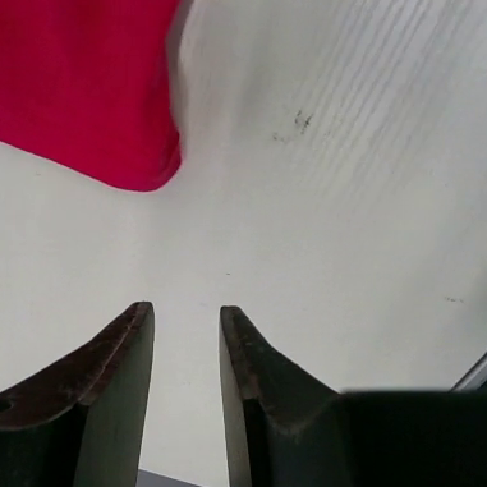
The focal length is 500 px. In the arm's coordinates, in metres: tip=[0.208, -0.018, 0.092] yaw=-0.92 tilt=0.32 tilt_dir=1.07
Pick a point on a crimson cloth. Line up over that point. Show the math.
Crimson cloth: pixel (26, 42)
Going straight down, the gripper lands at: (219, 188)
Gap right in the image ≈ -0.075 m
Gap up in the image ≈ 0.060 m
Image right, in the arm's axes = (cos(yaw), sin(yaw)) = (cos(-0.92), sin(-0.92)) = (0.606, -0.796)
Image up, in the arm's axes = (-sin(yaw), cos(yaw)) = (0.796, 0.606)
Move = gap right · image right + gap up · image up = -0.075 · (0.606, -0.796) + 0.060 · (0.796, 0.606) = (0.002, 0.096) m
Target = tip + move = (0.208, -0.018) + (0.002, 0.096) = (0.210, 0.078) m
Distance to move = √(0.002² + 0.096²) = 0.096 m
Lined up to begin with (within 0.02 m)? 0.096 ≥ 0.02, so no
